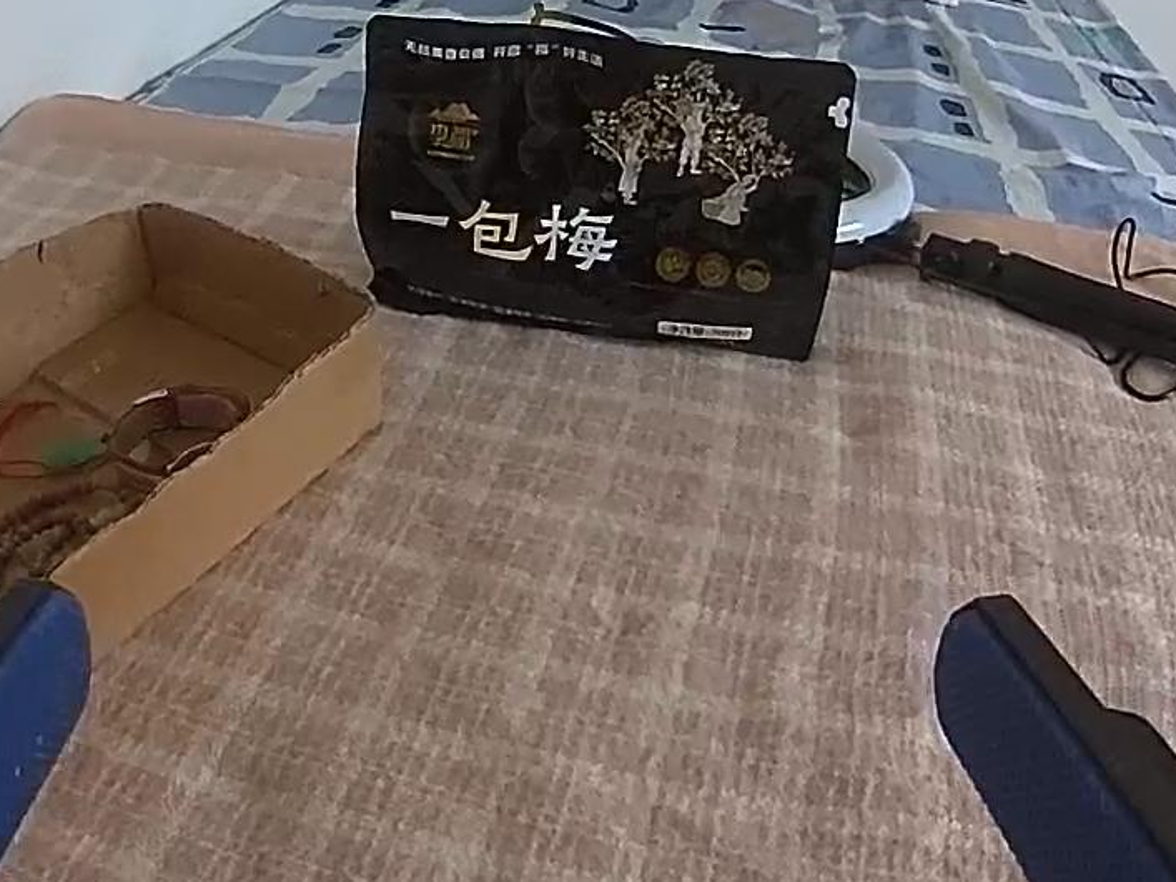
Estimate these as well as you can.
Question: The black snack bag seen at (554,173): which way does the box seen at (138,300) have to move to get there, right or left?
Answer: Right.

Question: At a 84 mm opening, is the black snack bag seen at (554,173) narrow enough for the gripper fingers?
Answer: No.

